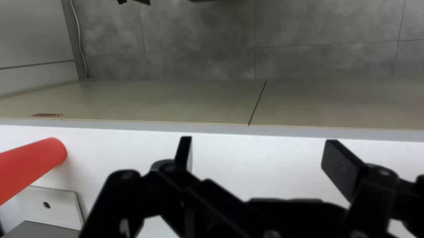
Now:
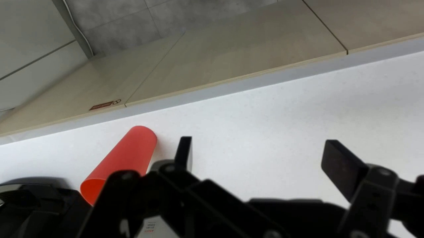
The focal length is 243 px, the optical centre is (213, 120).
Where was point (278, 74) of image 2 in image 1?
[179, 126]
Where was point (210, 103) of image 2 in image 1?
[116, 135]
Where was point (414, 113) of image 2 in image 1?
[281, 193]
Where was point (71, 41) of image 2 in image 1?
[67, 60]
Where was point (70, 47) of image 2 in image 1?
[63, 64]
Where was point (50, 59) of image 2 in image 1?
[41, 68]
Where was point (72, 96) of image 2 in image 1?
[34, 102]
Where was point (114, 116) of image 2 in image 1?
[39, 124]
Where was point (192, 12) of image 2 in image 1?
[181, 67]
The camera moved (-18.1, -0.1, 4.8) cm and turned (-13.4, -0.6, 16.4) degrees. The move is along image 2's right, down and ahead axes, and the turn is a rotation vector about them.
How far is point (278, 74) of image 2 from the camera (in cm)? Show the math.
In image 1: (179, 126)
Lens distortion: small
Corrected for the turn = (179, 126) rotated by (13.4, 0.6, -16.4) degrees = (176, 79)
Disparity in x = 176 − 278 = -102 px
Pixels from centre = 176 − 213 = -37 px
Depth = (focal length × move right − pixels from centre × move ahead) ÷ disparity = (243 × (-18.1) − (-37) × 4.8) ÷ (-102) = (-4398.3 − (-177.6)) ÷ (-102) = -4220.7 ÷ (-102) = 41.4 cm
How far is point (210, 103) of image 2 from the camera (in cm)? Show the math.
In image 1: (116, 135)
Lens distortion: small
Corrected for the turn = (116, 135) rotated by (13.4, 0.6, -16.4) degrees = (119, 105)
Disparity in x = 119 − 210 = -91 px
Pixels from centre = 119 − 213 = -94 px
Depth = (focal length × move right − pixels from centre × move ahead) ÷ disparity = (243 × (-18.1) − (-94) × 4.8) ÷ (-91) = (-4398.3 − (-451.2)) ÷ (-91) = -3947.1 ÷ (-91) = 43.4 cm
